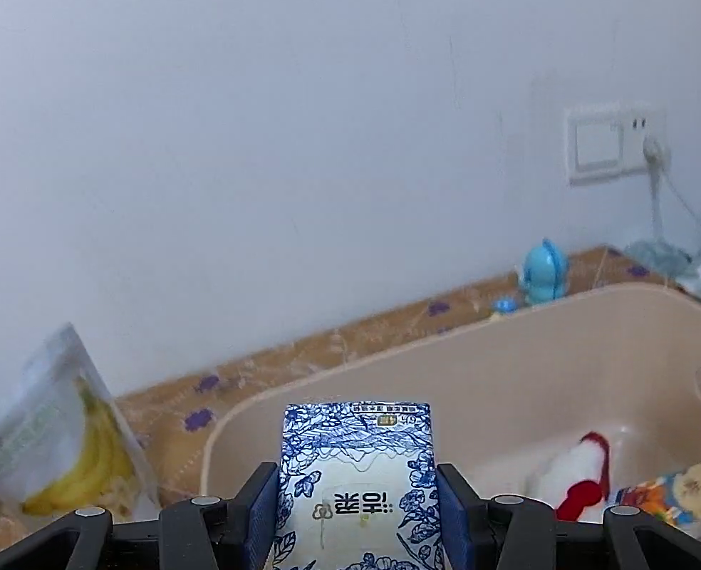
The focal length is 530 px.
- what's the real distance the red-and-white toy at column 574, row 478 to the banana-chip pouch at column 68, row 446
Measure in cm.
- 31.5 cm
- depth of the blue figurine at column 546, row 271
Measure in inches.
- 19.4 in
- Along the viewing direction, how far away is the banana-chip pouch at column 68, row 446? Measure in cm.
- 29.9 cm
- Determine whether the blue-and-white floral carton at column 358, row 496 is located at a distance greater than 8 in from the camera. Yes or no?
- No
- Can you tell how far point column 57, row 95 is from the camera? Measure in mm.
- 396 mm
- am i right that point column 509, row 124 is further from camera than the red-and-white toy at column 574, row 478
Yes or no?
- Yes
